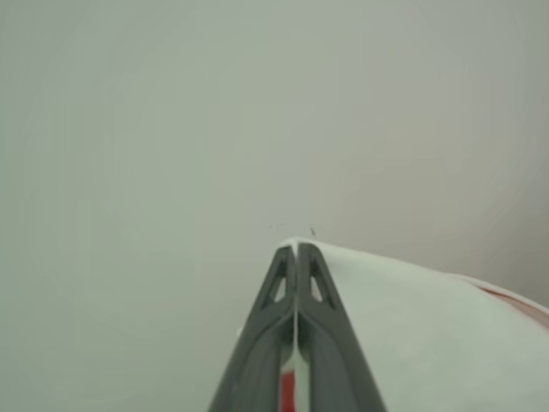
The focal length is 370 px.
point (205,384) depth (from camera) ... 31 cm
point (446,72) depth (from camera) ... 34 cm
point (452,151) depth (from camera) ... 35 cm
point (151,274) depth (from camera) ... 28 cm
